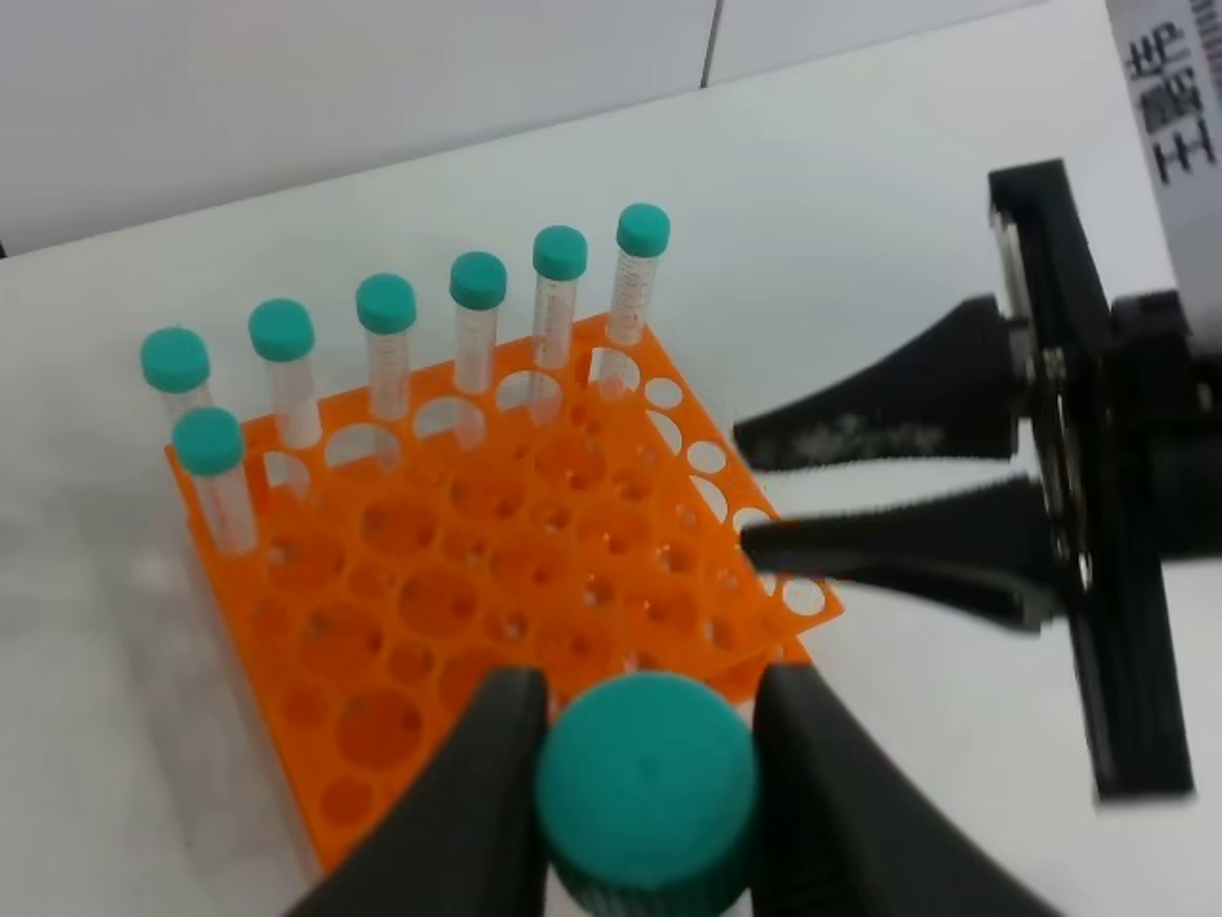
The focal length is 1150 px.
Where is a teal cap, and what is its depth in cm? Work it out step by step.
Position in the image: (646, 782)
Opposite edges: (537, 794), (757, 794)
Span in the image = 757 - 537 = 220 px
Physical span ~ 1.9 cm
Distance from the camera = focal length * physical span / span in the image = 1150 * 1.9 / 220 = 9.9 cm
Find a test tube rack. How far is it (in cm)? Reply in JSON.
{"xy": [566, 545], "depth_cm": 45.0}
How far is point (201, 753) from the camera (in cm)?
41.7
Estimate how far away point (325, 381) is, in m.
0.519
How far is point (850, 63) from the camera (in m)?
0.725
